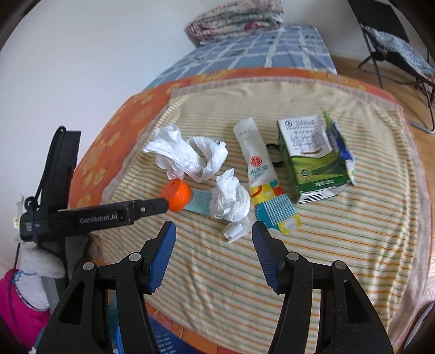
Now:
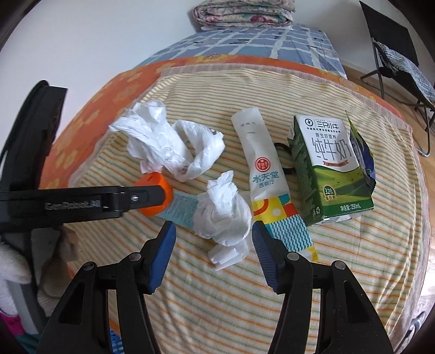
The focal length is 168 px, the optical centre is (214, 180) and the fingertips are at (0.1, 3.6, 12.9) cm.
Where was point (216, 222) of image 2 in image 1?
[225, 205]
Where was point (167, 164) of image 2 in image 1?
[186, 170]
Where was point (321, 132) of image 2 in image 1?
[299, 129]
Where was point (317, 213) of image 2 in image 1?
[297, 190]
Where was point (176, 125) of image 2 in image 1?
[189, 140]
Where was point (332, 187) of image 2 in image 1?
[308, 170]
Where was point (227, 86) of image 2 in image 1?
[227, 101]
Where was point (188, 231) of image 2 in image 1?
[206, 216]
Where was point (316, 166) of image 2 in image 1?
[293, 156]
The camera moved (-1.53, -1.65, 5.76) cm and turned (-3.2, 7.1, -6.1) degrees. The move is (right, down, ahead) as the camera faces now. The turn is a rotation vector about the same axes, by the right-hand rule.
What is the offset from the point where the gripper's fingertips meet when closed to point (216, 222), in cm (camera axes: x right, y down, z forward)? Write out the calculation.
Same point in image 1: (225, 205)
Lens distortion: small
With the camera's turn undone = (225, 205) rotated by (3.2, -7.1, 6.1) degrees = (202, 195)
Parallax in y = 195 - 222 = -27 px
Pixels from centre = 195 - 180 = 15 px
Depth = (focal length * move down - pixels from centre * move ahead) / parallax = (168 * (-1.65) - 15 * 5.76) / (-27) = (-277.2 - 86.4) / (-27) = -363.6 / (-27) = 13.5 cm
Right of the camera = (x - centre x) * depth / focal length = (216 - 214) * 13.5 / 168 = 0.2 cm
Down from the camera = (y - centre y) * depth / focal length = (222 - 180) * 13.5 / 168 = 3.4 cm
From the fingertips = (right, down, depth) - fingertips = (0.2, 3.4, 13.5) - (0.1, 3.6, 12.9) = (0.1, -0.2, 0.6) cm
Between the fingers? maybe
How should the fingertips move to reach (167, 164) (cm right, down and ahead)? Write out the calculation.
Same point in image 1: (186, 170)
Lens distortion: small
With the camera's turn undone = (186, 170) rotated by (3.2, -7.1, 6.1) degrees = (166, 156)
Parallax in y = 156 - 164 = -8 px, too small to triangulate
Depth: about 17.2 cm
Right of the camera: about -5.0 cm
Down from the camera: about -1.8 cm
From the fingertips = (right, down, depth) - fingertips = (-5.0, -1.8, 17.2) - (0.1, 3.6, 12.9) = (-5.1, -5.4, 4.3) cm
Between the fingers? no
